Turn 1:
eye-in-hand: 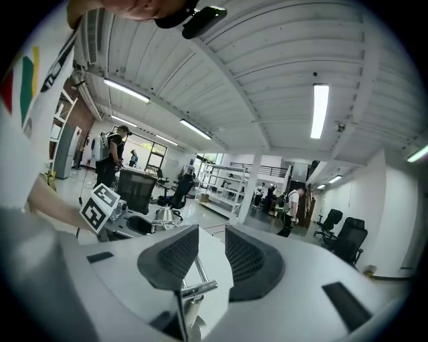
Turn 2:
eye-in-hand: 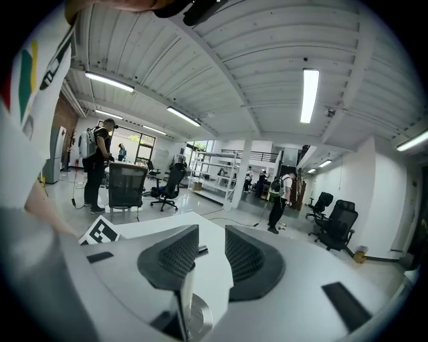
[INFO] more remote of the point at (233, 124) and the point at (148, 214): point at (233, 124)
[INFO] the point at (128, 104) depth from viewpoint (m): 2.55
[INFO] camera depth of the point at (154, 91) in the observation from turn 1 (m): 1.91
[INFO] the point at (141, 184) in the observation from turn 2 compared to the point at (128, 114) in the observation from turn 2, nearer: point at (141, 184) in the observation from turn 2
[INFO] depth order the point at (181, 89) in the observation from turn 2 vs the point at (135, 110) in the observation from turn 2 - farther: point at (135, 110) in the observation from turn 2
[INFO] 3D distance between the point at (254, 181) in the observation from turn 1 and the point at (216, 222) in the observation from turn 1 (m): 1.83
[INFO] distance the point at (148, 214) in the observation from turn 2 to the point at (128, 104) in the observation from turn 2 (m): 3.78
